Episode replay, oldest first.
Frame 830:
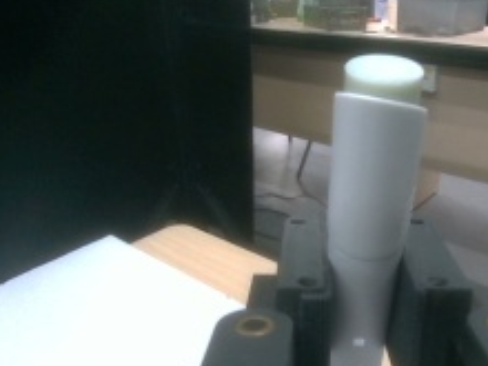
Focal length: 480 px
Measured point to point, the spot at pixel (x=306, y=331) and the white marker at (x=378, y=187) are 25 millimeters apart.
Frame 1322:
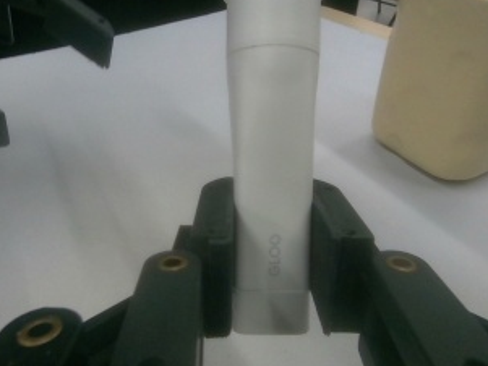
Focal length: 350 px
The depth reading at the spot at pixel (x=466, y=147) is 213 millimeters.
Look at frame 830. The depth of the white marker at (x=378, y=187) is 75 millimeters.
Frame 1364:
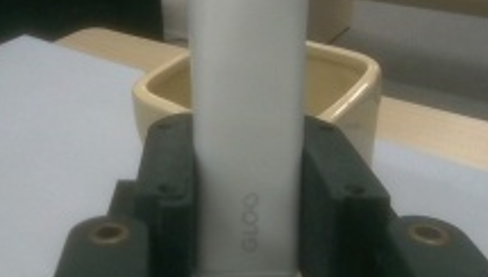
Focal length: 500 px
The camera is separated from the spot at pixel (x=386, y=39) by 2123 millimeters.
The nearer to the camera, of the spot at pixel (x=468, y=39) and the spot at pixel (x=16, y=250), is the spot at pixel (x=16, y=250).
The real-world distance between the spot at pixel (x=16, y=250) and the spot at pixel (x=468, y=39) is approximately 2157 millimeters.
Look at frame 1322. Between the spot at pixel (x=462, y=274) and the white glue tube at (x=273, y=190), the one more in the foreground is the white glue tube at (x=273, y=190).
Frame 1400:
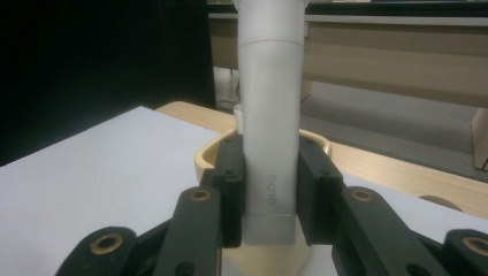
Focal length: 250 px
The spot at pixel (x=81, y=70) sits 951 millimeters from the camera.
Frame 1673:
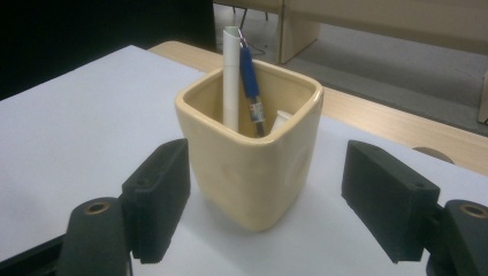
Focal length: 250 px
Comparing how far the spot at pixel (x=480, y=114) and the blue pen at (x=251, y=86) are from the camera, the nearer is the blue pen at (x=251, y=86).
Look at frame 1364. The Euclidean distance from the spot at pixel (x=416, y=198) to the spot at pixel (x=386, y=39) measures 1931 millimeters.
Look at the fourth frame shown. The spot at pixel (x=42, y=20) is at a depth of 816 millimeters.
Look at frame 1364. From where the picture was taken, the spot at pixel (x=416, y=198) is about 311 millimeters away.
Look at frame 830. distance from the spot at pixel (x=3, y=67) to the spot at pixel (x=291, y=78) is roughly 1024 millimeters
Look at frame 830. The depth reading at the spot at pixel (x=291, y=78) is 1824 millimeters.
